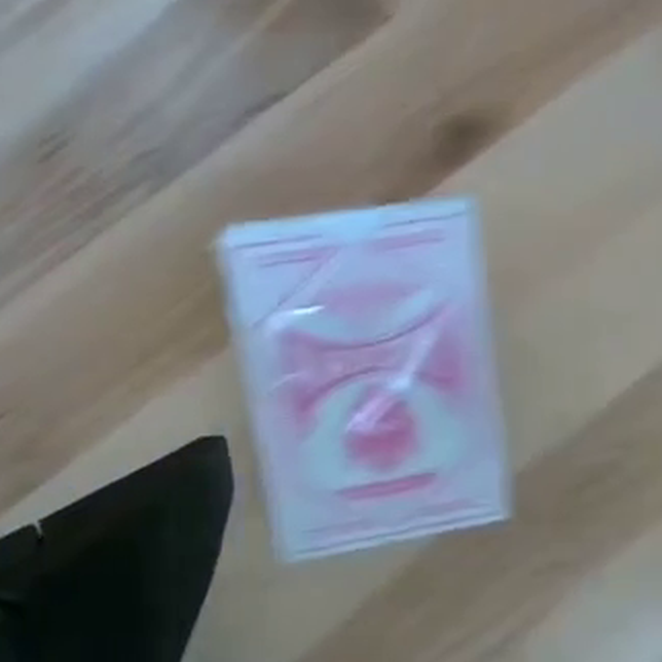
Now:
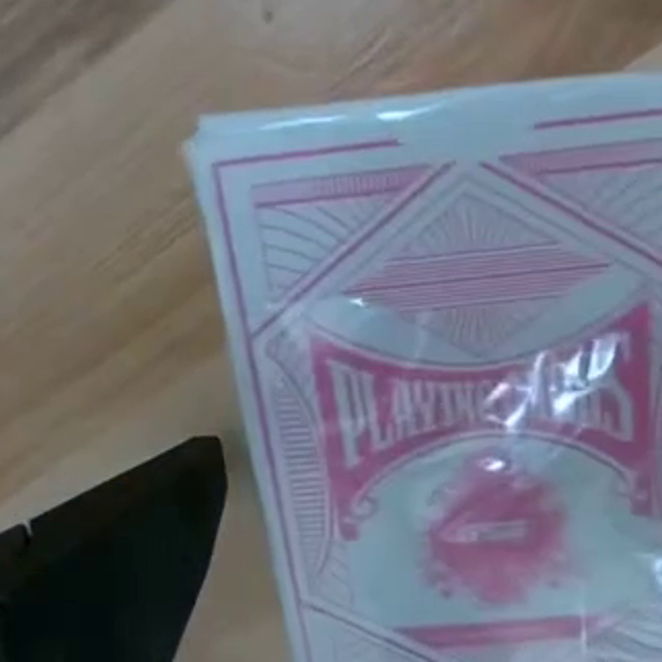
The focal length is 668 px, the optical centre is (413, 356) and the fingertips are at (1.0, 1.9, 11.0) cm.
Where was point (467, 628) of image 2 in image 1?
[369, 486]
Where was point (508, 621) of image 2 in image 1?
[390, 481]
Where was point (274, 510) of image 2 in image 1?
[269, 429]
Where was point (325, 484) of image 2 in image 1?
[290, 408]
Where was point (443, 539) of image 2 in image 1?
[353, 435]
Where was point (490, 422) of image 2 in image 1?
[373, 369]
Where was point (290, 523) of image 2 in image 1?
[273, 431]
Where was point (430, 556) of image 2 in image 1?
[347, 445]
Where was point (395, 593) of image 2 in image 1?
[330, 470]
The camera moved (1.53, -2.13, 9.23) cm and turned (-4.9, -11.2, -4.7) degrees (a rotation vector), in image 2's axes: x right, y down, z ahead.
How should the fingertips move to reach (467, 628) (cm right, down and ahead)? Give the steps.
Match in image 1: (369, 486)
Lens distortion: small
Corrected for the turn = (369, 486) rotated by (4.9, 11.2, 4.7) degrees = (492, 429)
Shift in y = 429 - 628 = -199 px
Pixels from centre = 429 - 356 = 73 px
Depth = (focal length * move down - pixels from centre * move ahead) / shift = (668 * (-2.13) - 73 * 9.23) / (-199) = (-1422.84 - 673.79) / (-199) = -2096.63 / (-199) = 10.5 cm
Right of the camera = (x - centre x) * depth / focal length = (467 - 413) * 10.5 / 668 = 0.8 cm
Down from the camera = (y - centre y) * depth / focal length = (628 - 356) * 10.5 / 668 = 4.3 cm
Offset = (right, down, depth) - fingertips = (0.8, 4.3, 10.5) - (1.0, 1.9, 11.0) = (-0.2, 2.4, -0.5) cm
If I closed now, would that point be between the fingertips? no
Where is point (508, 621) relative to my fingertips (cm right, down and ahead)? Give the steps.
Match in image 1: (390, 481)
Lens distortion: small
Corrected for the turn = (390, 481) rotated by (4.9, 11.2, 4.7) degrees = (513, 427)
Shift in y = 427 - 621 = -194 px
Pixels from centre = 427 - 356 = 71 px
Depth = (focal length * move down - pixels from centre * move ahead) / shift = (668 * (-2.13) - 71 * 9.23) / (-194) = (-1422.84 - 655.33) / (-194) = -2078.17 / (-194) = 10.7 cm
Right of the camera = (x - centre x) * depth / focal length = (508 - 413) * 10.7 / 668 = 1.5 cm
Down from the camera = (y - centre y) * depth / focal length = (621 - 356) * 10.7 / 668 = 4.2 cm
Offset = (right, down, depth) - fingertips = (1.5, 4.2, 10.7) - (1.0, 1.9, 11.0) = (0.5, 2.3, -0.3) cm
If I closed now, would that point be between the fingertips? no
